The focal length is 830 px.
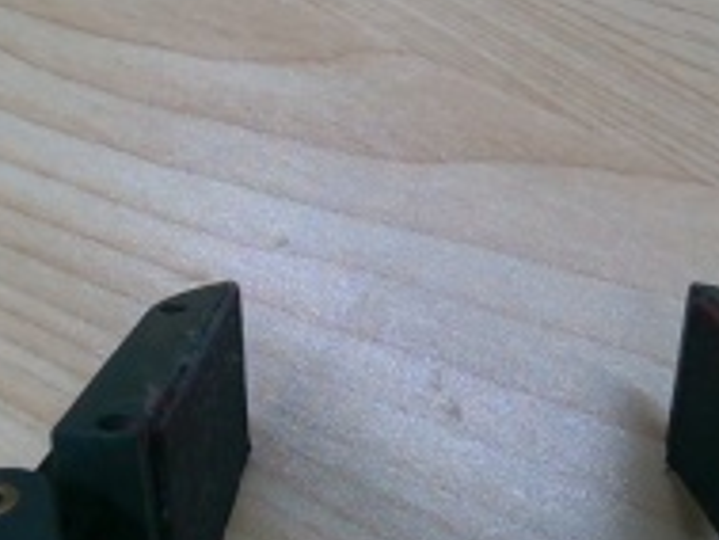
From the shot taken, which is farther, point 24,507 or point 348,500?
point 348,500

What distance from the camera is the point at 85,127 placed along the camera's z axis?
0.139 m

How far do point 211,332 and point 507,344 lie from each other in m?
0.048

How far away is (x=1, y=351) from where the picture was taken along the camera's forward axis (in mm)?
118

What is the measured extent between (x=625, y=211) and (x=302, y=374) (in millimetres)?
56

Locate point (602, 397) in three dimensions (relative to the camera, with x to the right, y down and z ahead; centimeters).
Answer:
(3.4, 1.8, 11.2)

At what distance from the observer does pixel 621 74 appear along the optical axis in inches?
5.62

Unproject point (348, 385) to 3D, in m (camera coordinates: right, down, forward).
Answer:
(-0.001, 0.016, 0.114)

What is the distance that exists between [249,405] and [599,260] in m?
0.056

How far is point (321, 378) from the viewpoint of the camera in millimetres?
114

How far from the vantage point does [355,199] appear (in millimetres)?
130

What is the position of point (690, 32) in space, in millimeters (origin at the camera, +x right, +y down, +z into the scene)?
(59, -42, 148)

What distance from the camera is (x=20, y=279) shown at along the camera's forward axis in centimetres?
12.4

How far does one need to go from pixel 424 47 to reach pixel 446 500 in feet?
0.264

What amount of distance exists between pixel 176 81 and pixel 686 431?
99 millimetres

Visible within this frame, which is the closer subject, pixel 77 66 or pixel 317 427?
pixel 317 427

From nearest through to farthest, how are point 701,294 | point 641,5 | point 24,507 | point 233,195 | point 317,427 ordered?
point 24,507 → point 701,294 → point 317,427 → point 233,195 → point 641,5

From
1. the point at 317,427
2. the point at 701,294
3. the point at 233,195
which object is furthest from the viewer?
the point at 233,195

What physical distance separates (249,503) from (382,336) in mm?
30

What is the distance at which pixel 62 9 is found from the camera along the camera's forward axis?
15.4 centimetres

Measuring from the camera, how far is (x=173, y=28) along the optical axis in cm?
15.1

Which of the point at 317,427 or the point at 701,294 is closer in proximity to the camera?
the point at 701,294

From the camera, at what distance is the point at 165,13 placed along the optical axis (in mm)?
153
